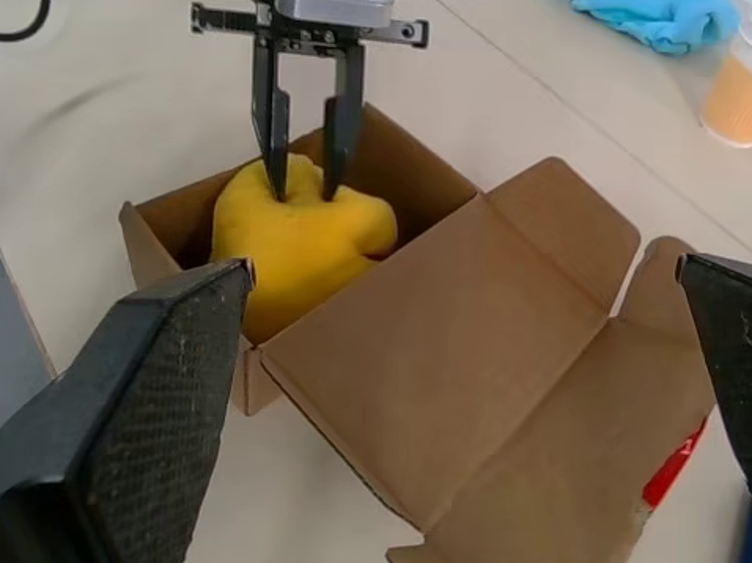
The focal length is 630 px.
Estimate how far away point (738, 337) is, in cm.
8.3
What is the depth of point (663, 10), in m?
0.616
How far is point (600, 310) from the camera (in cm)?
28.7
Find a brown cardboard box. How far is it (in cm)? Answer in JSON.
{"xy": [508, 417], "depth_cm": 24.1}
